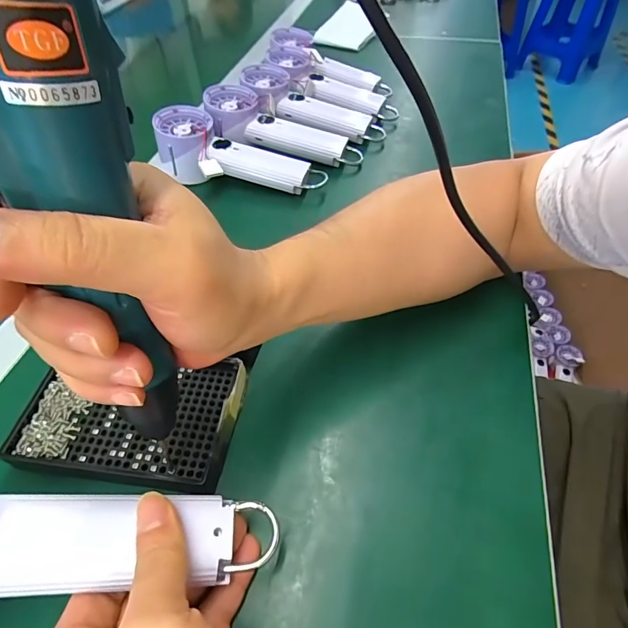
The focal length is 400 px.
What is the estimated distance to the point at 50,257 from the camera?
0.11 metres

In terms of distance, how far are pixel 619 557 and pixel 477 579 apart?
225 mm

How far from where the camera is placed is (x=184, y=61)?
1.36m

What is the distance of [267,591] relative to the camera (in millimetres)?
222

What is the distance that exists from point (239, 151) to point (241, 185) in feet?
0.12

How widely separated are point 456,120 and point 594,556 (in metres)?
0.54

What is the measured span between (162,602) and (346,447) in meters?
0.15

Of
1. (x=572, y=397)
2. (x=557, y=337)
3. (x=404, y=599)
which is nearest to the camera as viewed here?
(x=404, y=599)

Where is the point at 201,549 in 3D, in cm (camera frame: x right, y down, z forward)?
(-5.5, 11.5, 19.5)

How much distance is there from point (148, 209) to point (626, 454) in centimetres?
46.2

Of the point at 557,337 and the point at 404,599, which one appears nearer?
the point at 404,599

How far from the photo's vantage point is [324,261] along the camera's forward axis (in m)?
0.21

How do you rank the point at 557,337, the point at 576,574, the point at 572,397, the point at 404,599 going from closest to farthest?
the point at 404,599, the point at 576,574, the point at 572,397, the point at 557,337

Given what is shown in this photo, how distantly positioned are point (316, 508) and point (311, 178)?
0.34 m

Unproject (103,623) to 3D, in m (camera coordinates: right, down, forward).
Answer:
(-0.093, 0.136, 0.176)

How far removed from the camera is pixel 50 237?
112 mm

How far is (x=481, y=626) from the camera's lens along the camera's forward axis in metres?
0.21

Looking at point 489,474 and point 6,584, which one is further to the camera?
point 489,474

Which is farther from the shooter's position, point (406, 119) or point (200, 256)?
point (406, 119)

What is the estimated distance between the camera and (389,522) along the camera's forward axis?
24.3 centimetres

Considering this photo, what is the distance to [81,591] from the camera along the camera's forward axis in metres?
0.18

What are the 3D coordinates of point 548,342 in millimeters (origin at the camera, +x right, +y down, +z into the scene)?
(673, 83, 1147)

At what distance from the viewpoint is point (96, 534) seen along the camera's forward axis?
189 millimetres
